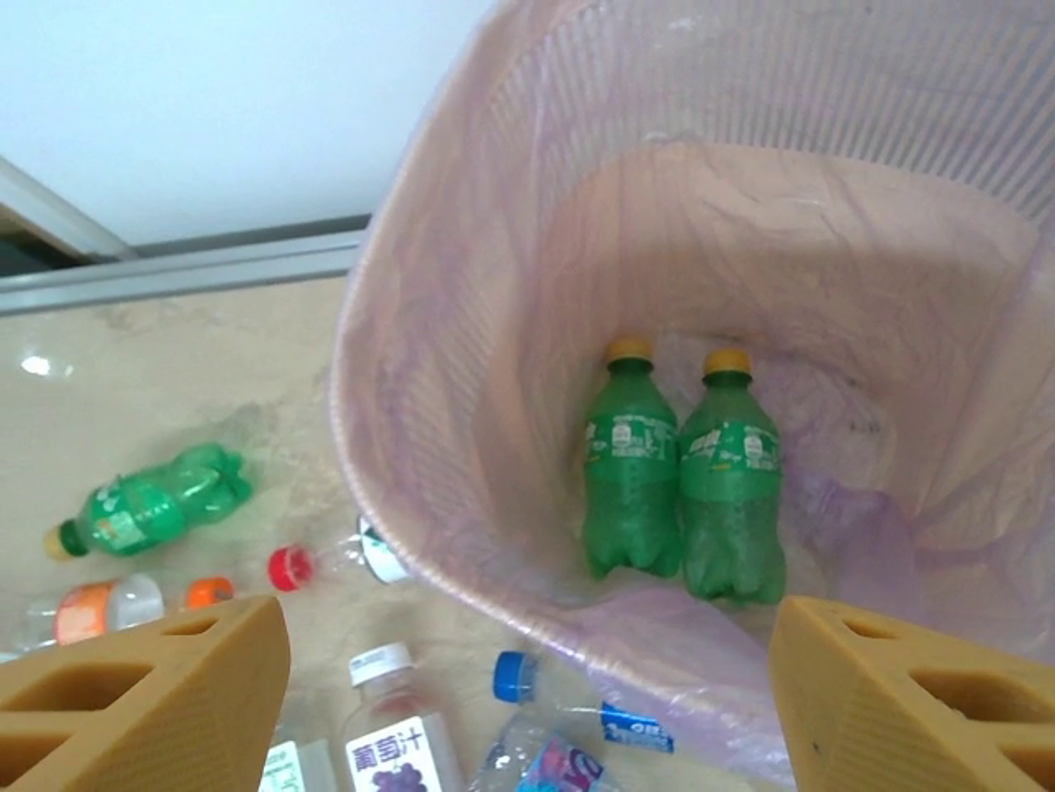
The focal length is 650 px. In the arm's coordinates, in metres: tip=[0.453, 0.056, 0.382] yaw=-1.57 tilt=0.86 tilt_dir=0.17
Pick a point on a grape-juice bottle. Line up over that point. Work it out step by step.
Grape-juice bottle: at (396, 743)
Going straight down, the gripper lands at: (583, 635)
Error right in the image ≈ -0.150 m
Error up in the image ≈ -0.059 m
Image right, in the arm's axes = (cos(yaw), sin(yaw)) = (cos(-1.57), sin(-1.57)) = (0.001, -1.000)
Image up, in the arm's axes = (-sin(yaw), cos(yaw)) = (1.000, 0.001)
Move = error right × image right + error up × image up = -0.150 × (0.001, -1.000) + (-0.059) × (1.000, 0.001) = (-0.059, 0.150) m
Target = tip + move = (0.453, 0.056) + (-0.059, 0.150) = (0.394, 0.206) m
Length of the move = √((-0.059)² + 0.150²) = 0.161 m
Lined up to begin with (within 0.02 m)? 0.161 ≥ 0.02, so no
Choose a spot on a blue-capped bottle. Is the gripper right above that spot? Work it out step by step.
Blue-capped bottle: at (569, 687)
Going straight down, the gripper lands at: (583, 635)
Error right in the image ≈ -0.041 m
Error up in the image ≈ -0.025 m
Image right, in the arm's axes = (cos(yaw), sin(yaw)) = (cos(-1.57), sin(-1.57)) = (0.001, -1.000)
Image up, in the arm's axes = (-sin(yaw), cos(yaw)) = (1.000, 0.001)
Move = error right × image right + error up × image up = -0.041 × (0.001, -1.000) + (-0.025) × (1.000, 0.001) = (-0.025, 0.041) m
Target = tip + move = (0.453, 0.056) + (-0.025, 0.041) = (0.428, 0.097) m
Length of the move = √((-0.025)² + 0.041²) = 0.048 m
Lined up (within 0.02 m)? 0.048 ≥ 0.02, so no
